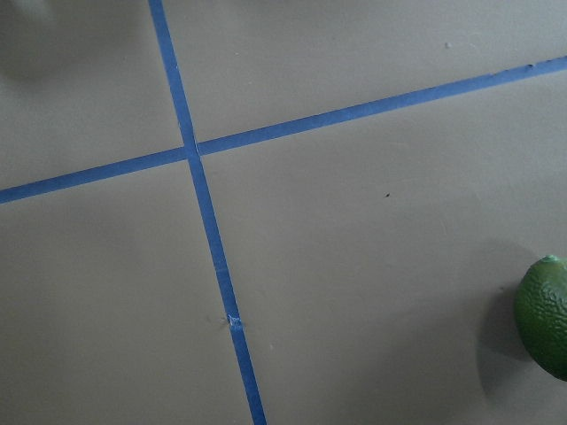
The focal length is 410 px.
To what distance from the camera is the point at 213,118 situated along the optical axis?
308mm

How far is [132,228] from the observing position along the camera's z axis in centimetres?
30.9

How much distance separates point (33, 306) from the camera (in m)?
0.311

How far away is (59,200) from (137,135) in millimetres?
76

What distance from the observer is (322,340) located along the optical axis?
315 millimetres

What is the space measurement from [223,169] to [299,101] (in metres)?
0.076

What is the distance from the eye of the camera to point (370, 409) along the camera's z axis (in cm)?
31.7

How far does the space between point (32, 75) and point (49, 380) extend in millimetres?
230

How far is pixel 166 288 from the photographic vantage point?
31.1cm

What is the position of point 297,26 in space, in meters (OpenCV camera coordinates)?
(0.010, -0.140, 0.306)

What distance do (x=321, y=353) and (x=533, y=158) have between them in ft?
0.719

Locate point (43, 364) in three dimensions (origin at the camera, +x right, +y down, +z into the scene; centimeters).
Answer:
(-18.3, 11.4, 31.2)

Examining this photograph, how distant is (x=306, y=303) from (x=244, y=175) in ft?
0.354

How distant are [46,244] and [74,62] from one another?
5.42 inches

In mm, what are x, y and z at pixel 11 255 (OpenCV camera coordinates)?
(-205, 31, 309)

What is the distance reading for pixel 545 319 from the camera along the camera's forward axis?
0.890ft

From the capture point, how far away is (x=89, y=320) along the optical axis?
31.1cm

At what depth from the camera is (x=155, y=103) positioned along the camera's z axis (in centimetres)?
30.6
